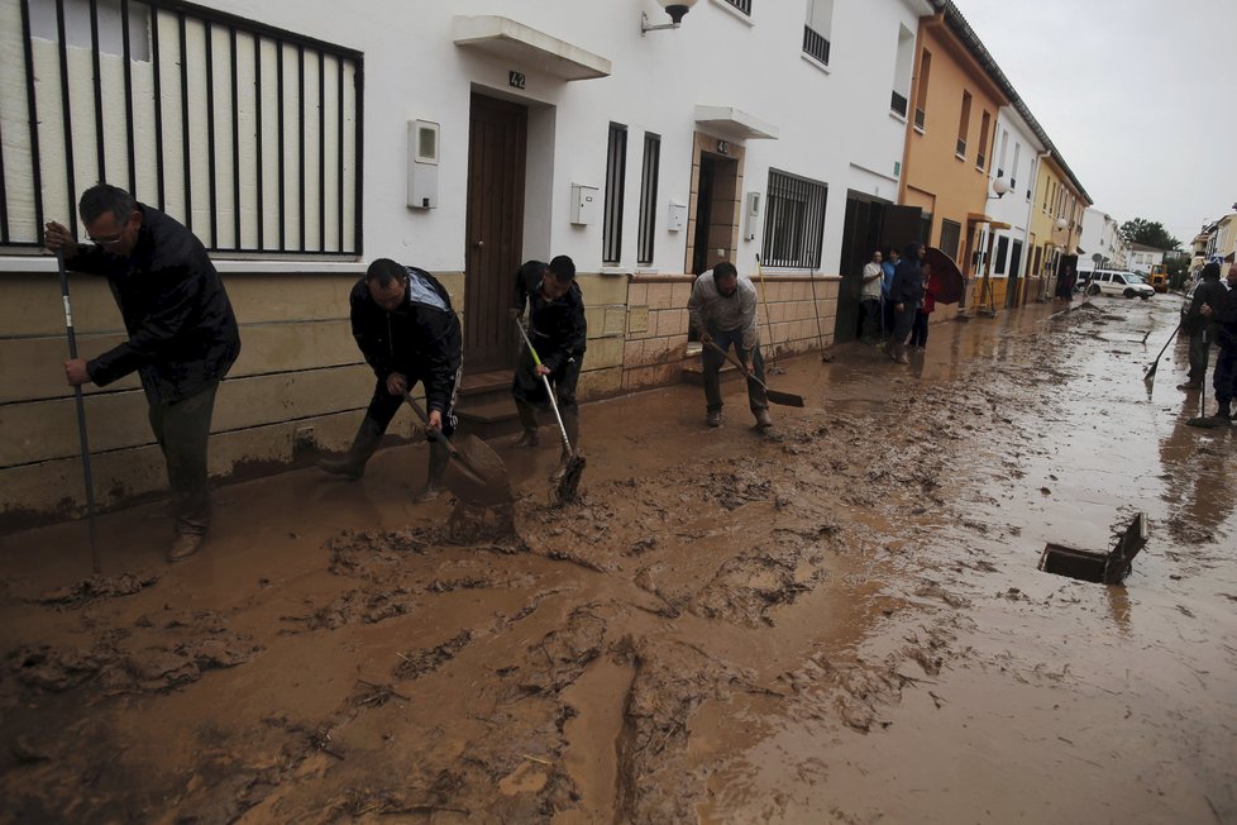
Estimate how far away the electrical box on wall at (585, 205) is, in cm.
734.0
